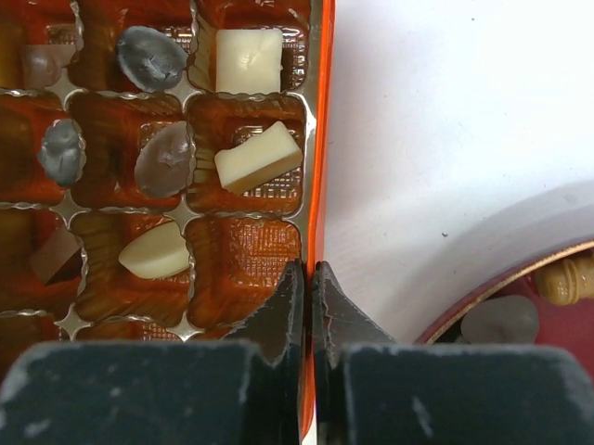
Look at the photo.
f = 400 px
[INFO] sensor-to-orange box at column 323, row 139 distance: 135 mm
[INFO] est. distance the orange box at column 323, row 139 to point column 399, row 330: 113 mm
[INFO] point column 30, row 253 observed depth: 181 mm
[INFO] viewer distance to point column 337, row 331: 82 mm
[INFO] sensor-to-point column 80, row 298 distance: 165 mm
